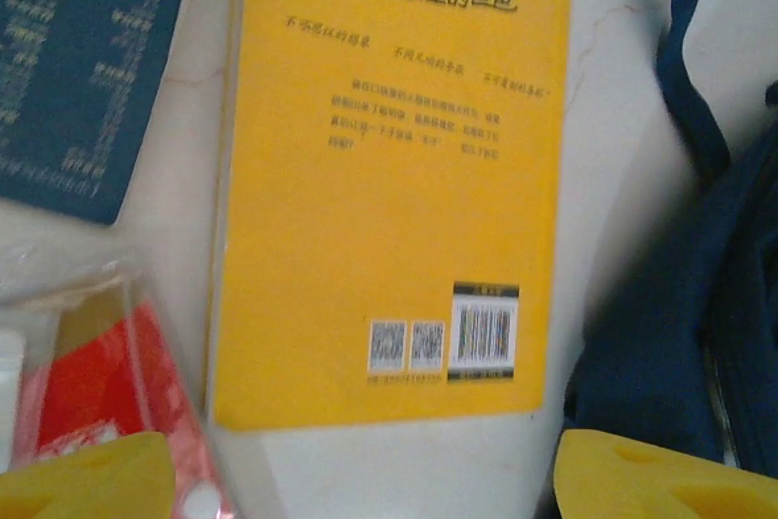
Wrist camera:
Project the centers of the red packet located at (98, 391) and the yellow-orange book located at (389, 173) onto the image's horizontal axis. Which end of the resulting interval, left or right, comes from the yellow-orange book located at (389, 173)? Right
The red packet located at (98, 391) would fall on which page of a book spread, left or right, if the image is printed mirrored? Right
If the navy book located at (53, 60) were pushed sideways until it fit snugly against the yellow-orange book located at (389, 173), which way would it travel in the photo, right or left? Right
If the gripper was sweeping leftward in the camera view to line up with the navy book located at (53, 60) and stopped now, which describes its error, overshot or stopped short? Stopped short
